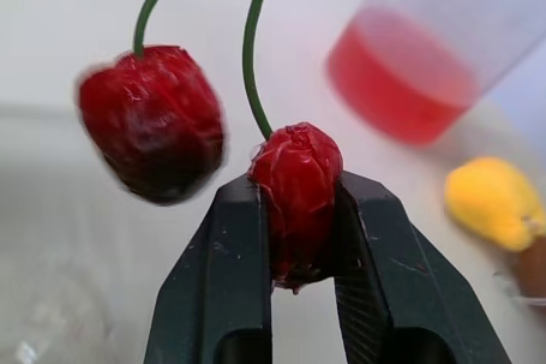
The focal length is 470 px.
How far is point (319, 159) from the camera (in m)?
0.09
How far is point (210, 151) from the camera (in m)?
0.09
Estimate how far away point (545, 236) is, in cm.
42.0
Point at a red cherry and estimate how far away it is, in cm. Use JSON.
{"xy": [149, 107], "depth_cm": 8.4}
